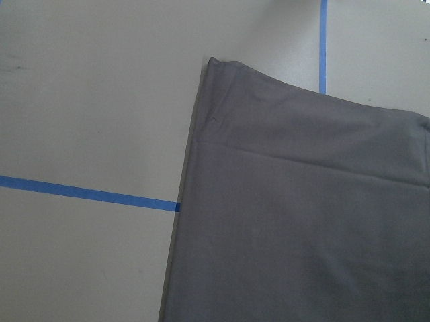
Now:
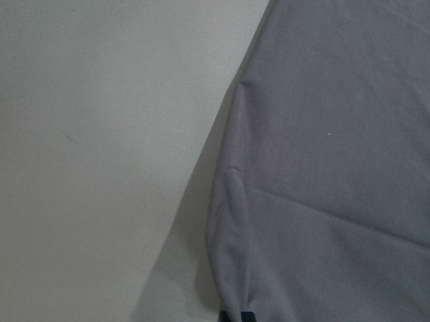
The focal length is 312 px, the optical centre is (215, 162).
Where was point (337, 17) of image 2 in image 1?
[218, 276]
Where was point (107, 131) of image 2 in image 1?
out of view
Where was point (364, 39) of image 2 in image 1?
[242, 283]
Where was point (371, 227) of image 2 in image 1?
out of view
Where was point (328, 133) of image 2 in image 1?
out of view
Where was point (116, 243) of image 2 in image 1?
out of view
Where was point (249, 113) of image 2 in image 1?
out of view
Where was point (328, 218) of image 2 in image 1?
out of view
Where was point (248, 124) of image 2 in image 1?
out of view
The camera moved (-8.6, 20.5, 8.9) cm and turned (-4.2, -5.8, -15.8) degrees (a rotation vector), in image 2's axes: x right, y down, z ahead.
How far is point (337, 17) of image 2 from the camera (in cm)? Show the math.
Match in image 1: (218, 276)
Lens distortion: small
With the camera's turn undone = (218, 276) rotated by (4.2, 5.8, 15.8) degrees = (221, 252)
Disparity in y = 252 − 17 = 235 px
Pixels from centre = 252 − 162 = 90 px
Depth = (focal length × move down − pixels from centre × move ahead) ÷ disparity = (312 × 20.5 − 90 × 8.9) ÷ 235 = (6396 − 801) ÷ 235 = 5595 ÷ 235 = 23.8 cm
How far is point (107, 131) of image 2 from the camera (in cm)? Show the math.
Match in image 1: out of view, so can't triangulate
Depth ≈ 19.5 cm
